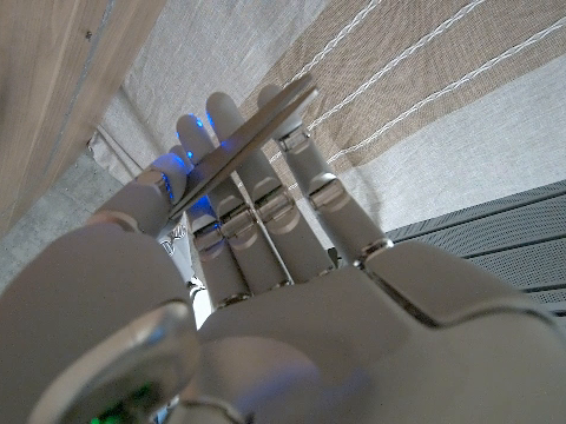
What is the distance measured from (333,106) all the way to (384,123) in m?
0.12

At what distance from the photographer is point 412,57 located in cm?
56.1

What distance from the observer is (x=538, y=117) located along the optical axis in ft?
2.03

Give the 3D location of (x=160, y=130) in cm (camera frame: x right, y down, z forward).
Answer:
(-36.3, -22.3, 73.5)

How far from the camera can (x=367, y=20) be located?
524 mm

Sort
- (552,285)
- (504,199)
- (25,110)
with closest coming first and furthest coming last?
(25,110), (552,285), (504,199)

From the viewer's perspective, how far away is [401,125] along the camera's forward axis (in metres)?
0.66

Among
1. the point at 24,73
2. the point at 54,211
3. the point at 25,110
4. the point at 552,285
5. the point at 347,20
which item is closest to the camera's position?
the point at 24,73

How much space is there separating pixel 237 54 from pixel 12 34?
0.46 metres

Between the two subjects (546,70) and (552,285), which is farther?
(552,285)

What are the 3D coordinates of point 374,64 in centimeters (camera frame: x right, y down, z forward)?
(17.7, -27.3, 57.3)

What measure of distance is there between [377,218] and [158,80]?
723 millimetres

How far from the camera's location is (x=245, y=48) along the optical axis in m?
0.57

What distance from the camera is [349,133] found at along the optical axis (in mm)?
680

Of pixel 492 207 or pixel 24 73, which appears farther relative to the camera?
pixel 492 207

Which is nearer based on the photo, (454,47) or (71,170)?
(454,47)

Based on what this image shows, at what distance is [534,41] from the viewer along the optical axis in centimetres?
53.3

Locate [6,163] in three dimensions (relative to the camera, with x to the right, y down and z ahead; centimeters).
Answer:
(-39.6, -6.5, 32.0)

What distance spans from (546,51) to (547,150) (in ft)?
0.70

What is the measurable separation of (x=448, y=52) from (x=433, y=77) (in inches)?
1.65

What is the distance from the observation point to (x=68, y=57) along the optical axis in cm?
29.0

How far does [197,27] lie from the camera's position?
55.3cm

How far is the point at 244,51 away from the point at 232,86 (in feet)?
0.26
